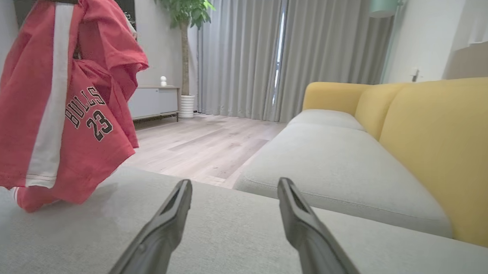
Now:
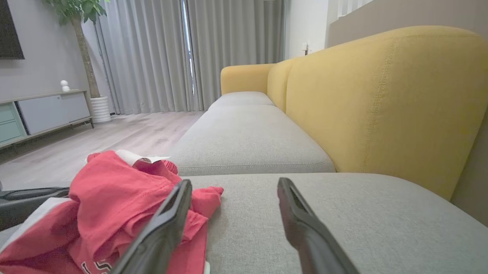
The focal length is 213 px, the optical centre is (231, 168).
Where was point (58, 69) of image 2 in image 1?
[161, 66]
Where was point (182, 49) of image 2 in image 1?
[271, 59]
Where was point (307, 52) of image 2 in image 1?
[416, 78]
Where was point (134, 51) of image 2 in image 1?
[226, 57]
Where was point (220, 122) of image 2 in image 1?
[306, 142]
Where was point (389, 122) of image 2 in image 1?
out of view
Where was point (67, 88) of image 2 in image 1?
[164, 83]
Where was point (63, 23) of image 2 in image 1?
[172, 27]
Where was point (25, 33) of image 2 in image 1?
[142, 32]
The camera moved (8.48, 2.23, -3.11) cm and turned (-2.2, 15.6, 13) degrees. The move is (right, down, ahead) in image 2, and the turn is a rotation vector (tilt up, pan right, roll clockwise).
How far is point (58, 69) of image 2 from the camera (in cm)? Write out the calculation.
Same point in image 1: (161, 66)
Lens distortion: too large to triangulate
Estimated depth ≈ 264.4 cm
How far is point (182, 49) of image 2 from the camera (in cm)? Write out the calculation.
Same point in image 1: (271, 59)
Lens distortion: small
Corrected for the turn = (271, 59) rotated by (2.2, -15.6, -13) degrees = (186, 49)
Disparity in x = 186 - 182 = 4 px, too small to triangulate
Estimated depth ≈ 335.2 cm
